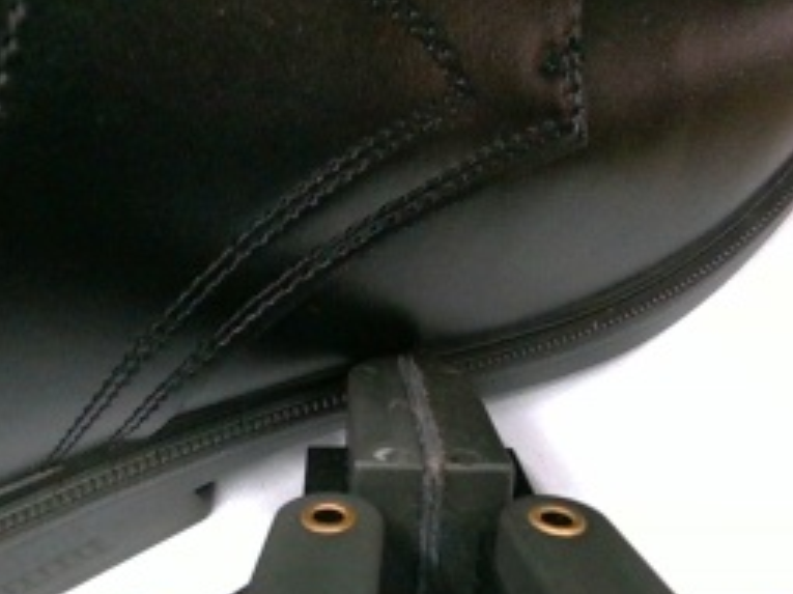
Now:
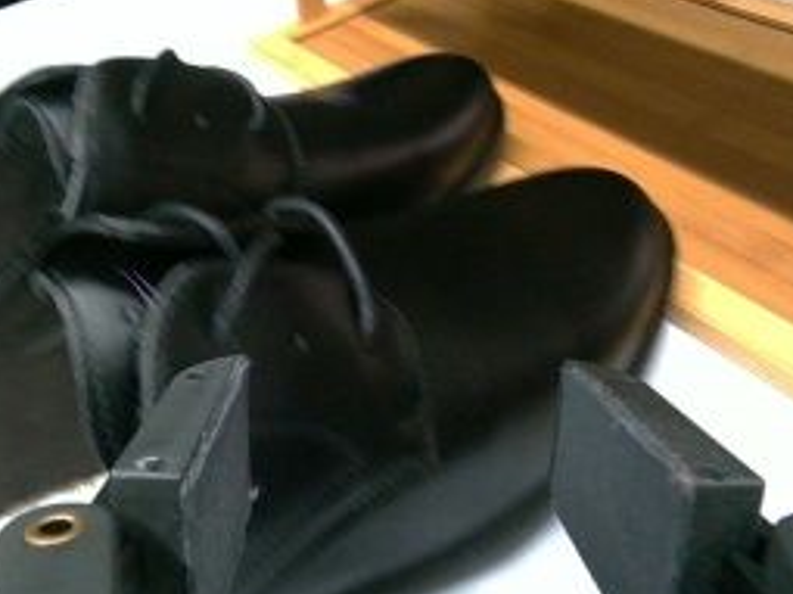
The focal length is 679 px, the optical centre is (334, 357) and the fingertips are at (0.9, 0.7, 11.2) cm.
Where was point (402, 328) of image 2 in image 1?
out of view
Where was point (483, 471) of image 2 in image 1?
[644, 188]
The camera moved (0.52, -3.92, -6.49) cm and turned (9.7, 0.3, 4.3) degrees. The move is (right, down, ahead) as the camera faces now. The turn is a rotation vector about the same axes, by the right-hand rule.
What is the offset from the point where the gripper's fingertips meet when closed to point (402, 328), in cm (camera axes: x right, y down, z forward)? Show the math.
In image 1: out of view, so can't triangulate
Depth by eye ≈ 17.2 cm
Right of the camera = (x − centre x) × depth / focal length = (402 − 334) × 17.2 / 679 = 1.7 cm
Down from the camera = (y − centre y) × depth / focal length = (328 − 357) × 17.2 / 679 = -0.7 cm
Offset = (right, down, depth) − fingertips = (1.7, -0.7, 17.2) − (0.9, 0.7, 11.2) = (0.8, -1.4, 6.0) cm
Is that point where the fingertips would close? no
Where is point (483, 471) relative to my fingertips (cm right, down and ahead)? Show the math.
In image 1: (644, 188)
Lens distortion: small
Corrected for the turn = (644, 188) rotated by (-9.7, -0.3, -4.3) degrees = (622, 285)
Disparity in y = 285 − 471 = -186 px
Pixels from centre = 285 − 357 = -72 px
Depth = (focal length × move down − pixels from centre × move ahead) / disparity = (679 × (-3.92) − (-72) × (-6.49)) / (-186) = (-2661.68 − 467.28) / (-186) = -3128.96 / (-186) = 16.8 cm
Right of the camera = (x − centre x) × depth / focal length = (483 − 334) × 16.8 / 679 = 3.7 cm
Down from the camera = (y − centre y) × depth / focal length = (471 − 357) × 16.8 / 679 = 2.8 cm
Offset = (right, down, depth) − fingertips = (3.7, 2.8, 16.8) − (0.9, 0.7, 11.2) = (2.8, 2.1, 5.6) cm
Is that point where the fingertips would close? no
